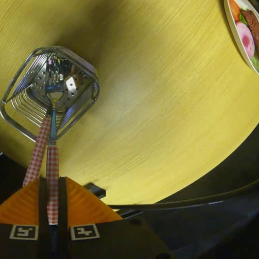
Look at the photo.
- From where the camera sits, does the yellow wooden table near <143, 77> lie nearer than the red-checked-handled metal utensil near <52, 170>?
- No
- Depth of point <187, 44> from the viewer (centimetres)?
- 22.6cm
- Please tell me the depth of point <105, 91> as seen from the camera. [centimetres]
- 24.7cm
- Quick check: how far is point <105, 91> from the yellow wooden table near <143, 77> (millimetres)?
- 64mm
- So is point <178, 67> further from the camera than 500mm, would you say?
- No
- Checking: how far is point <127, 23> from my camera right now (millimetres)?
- 196mm
